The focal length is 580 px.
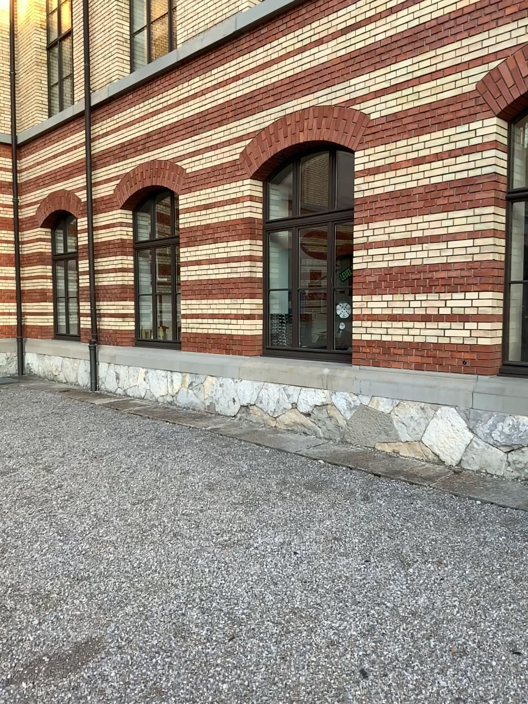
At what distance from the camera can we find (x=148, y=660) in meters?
2.60

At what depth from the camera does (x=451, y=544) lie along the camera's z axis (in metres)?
3.82

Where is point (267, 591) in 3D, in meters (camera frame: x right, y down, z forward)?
(0.02, 1.36, 3.21)

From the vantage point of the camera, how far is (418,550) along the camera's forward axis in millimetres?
3734

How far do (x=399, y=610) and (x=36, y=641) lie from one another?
70.4 inches

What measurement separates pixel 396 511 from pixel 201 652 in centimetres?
219

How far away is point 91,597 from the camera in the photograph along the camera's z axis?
10.4ft

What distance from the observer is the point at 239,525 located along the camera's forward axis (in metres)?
4.17

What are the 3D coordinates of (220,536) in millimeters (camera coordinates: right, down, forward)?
(-293, 1310, 3979)

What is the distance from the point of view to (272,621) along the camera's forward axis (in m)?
2.91

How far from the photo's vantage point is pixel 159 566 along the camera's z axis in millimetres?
3525

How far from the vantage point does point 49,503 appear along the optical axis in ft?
14.8

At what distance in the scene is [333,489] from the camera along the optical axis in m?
4.95

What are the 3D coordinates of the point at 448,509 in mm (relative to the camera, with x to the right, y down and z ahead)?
(1421, 1261, 4469)
